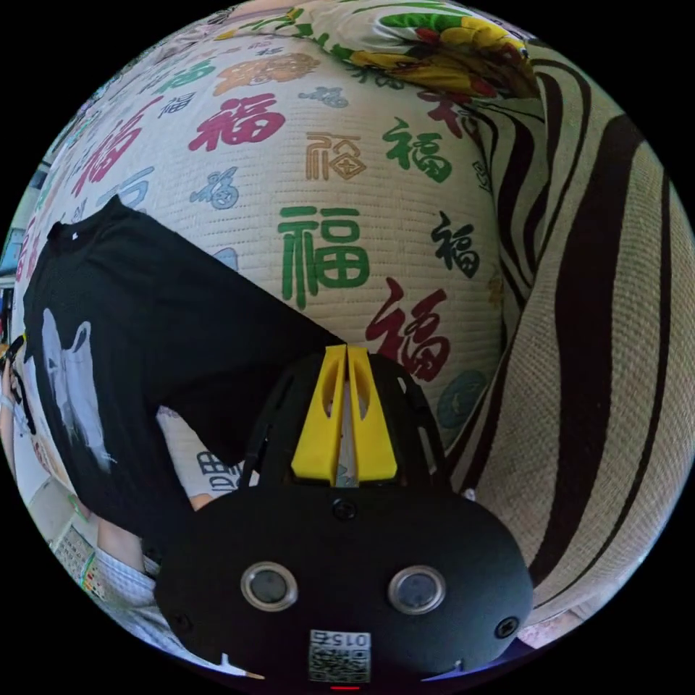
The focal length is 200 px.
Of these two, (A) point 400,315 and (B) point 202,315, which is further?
(A) point 400,315

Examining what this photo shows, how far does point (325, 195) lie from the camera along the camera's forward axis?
0.163 metres

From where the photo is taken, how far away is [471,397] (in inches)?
9.53

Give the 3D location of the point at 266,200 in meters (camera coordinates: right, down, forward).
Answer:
(-0.078, -0.144, 0.151)

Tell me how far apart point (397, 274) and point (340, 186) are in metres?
0.108

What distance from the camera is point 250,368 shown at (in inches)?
6.90

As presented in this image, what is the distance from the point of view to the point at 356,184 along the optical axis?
16.6 centimetres

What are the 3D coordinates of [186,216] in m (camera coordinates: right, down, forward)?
(-0.160, -0.135, 0.135)

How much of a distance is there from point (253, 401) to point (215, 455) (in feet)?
0.275

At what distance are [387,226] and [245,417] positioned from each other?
237mm

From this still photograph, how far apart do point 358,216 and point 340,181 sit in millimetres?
44

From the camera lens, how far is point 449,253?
201mm

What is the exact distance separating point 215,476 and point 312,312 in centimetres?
21.7

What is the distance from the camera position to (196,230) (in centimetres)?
14.1

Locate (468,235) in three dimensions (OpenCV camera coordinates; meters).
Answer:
(0.146, -0.145, 0.201)

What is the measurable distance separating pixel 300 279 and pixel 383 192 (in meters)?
0.129

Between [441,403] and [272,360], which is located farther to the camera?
[441,403]

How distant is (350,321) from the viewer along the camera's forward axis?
19.1 centimetres

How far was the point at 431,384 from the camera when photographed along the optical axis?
0.224 meters

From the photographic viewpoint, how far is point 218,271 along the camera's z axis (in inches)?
6.06
